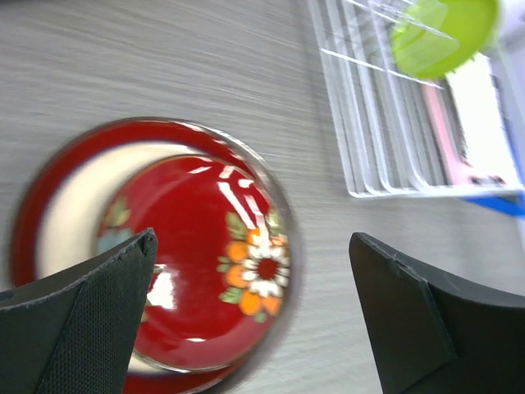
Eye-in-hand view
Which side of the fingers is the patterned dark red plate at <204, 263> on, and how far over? 4.2 cm to the left
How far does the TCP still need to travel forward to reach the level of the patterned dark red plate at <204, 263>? 4.0 cm
